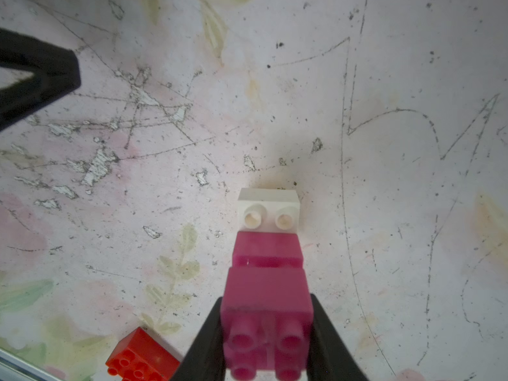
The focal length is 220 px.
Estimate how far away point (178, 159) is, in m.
0.162
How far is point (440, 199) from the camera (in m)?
0.168
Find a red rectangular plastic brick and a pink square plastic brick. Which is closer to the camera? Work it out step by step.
Red rectangular plastic brick: pixel (139, 360), depth: about 19.4 cm
Pink square plastic brick: pixel (260, 248), depth: about 9.9 cm
Depths: 9.9 < 19.4
Answer: pink square plastic brick
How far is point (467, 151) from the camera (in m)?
0.157
